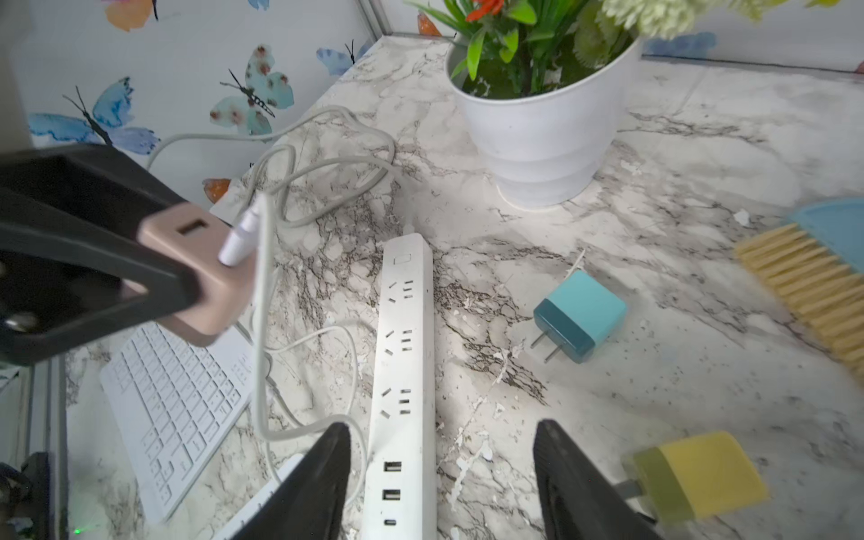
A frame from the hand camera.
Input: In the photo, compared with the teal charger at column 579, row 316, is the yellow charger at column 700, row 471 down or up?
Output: down
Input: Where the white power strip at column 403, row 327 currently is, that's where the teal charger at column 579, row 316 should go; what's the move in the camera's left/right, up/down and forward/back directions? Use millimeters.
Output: left 119 millimeters, down 14 millimeters, forward 42 millimeters
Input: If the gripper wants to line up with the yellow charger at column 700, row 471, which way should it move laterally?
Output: right
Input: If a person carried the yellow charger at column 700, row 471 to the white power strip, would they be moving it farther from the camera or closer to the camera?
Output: farther
